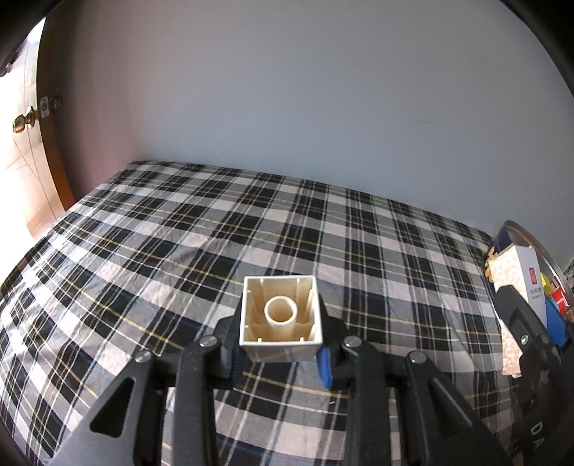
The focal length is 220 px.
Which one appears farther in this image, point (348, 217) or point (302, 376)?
point (348, 217)

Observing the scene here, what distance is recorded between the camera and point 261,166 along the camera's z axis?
34.1 centimetres

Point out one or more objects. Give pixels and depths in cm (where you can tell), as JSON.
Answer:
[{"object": "cream hollow building block", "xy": [281, 318], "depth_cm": 9.2}, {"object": "brass knob", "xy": [23, 121]}, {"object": "black-and-white plaid cloth", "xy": [179, 244], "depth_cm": 20.5}, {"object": "grey box", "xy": [527, 283]}]

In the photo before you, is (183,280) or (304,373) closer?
(304,373)

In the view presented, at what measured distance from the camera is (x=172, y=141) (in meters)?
0.342

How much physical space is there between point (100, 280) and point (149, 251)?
61 mm

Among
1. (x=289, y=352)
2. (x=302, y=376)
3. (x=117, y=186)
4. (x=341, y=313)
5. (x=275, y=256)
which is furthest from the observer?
(x=117, y=186)

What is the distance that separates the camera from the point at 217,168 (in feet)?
1.140

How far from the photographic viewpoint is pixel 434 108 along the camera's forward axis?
0.213 metres

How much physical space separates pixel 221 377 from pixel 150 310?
117mm

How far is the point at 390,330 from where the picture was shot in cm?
15.2

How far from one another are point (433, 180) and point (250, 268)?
31.6cm

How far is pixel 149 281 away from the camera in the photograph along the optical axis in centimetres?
16.7

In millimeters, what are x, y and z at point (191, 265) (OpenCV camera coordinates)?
(-81, 18, 188)

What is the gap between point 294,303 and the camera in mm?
88

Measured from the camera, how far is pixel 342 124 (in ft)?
0.897

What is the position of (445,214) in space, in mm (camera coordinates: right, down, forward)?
(294, -54, 308)

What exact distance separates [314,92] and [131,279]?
0.320m
